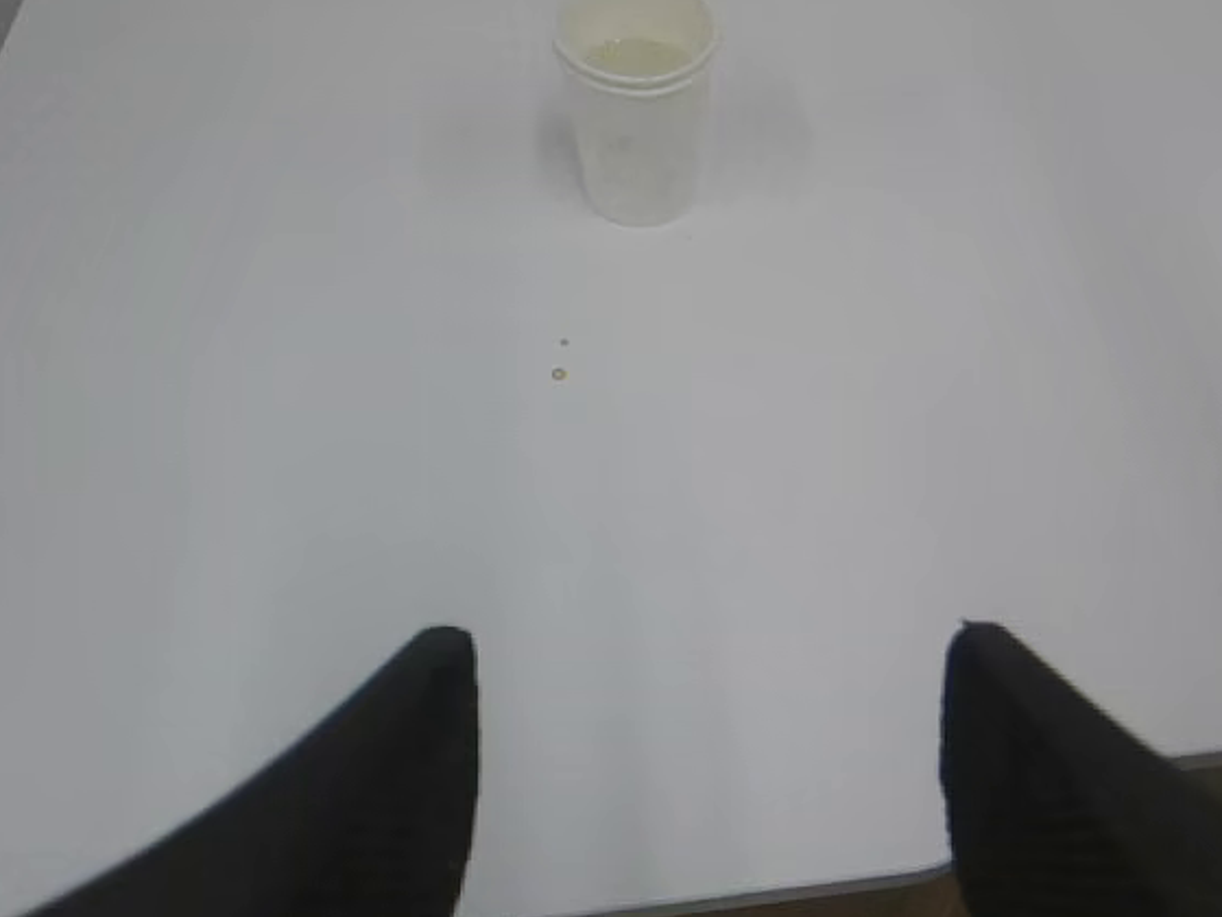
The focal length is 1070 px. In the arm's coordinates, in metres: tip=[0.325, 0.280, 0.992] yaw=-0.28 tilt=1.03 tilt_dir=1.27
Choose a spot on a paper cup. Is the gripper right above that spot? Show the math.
Paper cup: pixel (636, 101)
Spot straight below the gripper: below the image
Error right in the image ≈ -0.023 m
Error up in the image ≈ 0.318 m
Image right, in the arm's axes = (cos(yaw), sin(yaw)) = (cos(-0.28), sin(-0.28)) = (0.961, -0.276)
Image up, in the arm's axes = (-sin(yaw), cos(yaw)) = (0.276, 0.961)
Move = error right × image right + error up × image up = -0.023 × (0.961, -0.276) + 0.318 × (0.276, 0.961) = (0.066, 0.312) m
Goal = tip + move = (0.325, 0.280) + (0.066, 0.312) = (0.391, 0.592) m
Length of the move = √(0.066² + 0.312²) = 0.319 m
Lined up (within 0.02 m)? 0.319 ≥ 0.02, so no
